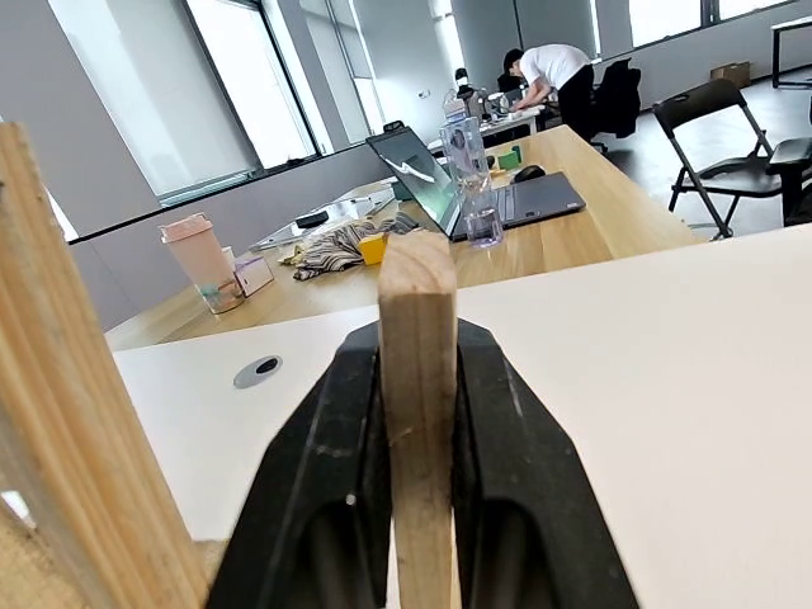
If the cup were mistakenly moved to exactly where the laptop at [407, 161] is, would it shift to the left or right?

right

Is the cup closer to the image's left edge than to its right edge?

yes

